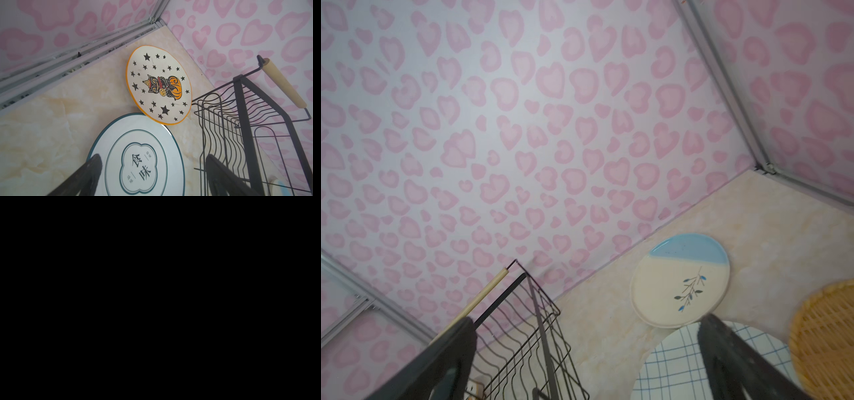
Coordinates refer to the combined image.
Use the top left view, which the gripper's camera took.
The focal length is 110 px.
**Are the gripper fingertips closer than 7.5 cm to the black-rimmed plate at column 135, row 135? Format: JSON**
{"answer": false}

